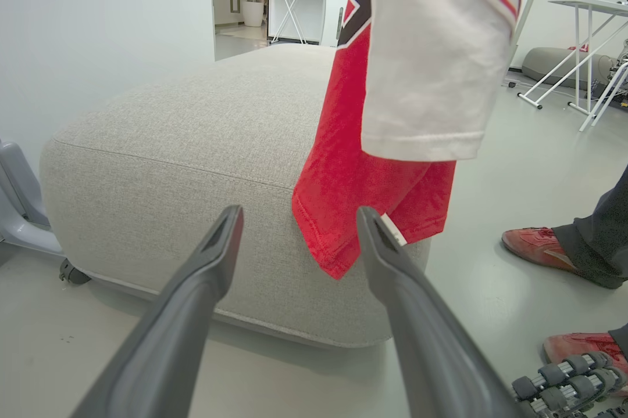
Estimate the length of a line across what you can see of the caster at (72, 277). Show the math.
Actual size: about 5.3 cm
Edge pixels: (60, 266), (81, 284)
Size in the image = sqrt((81 - 60)^2 + (284 - 266)^2) = 28 px
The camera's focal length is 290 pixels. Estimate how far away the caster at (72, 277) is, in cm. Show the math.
Distance = focal length * actual size / size in the image = 290 * 5.3 / 28 = 54.9 cm
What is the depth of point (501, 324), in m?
0.566
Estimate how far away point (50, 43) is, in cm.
57.8
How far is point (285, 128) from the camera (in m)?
0.375
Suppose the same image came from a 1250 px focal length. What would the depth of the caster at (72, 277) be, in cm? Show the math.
Distance = focal length * actual size / size in the image = 1250 * 5.3 / 28 = 236.6 cm
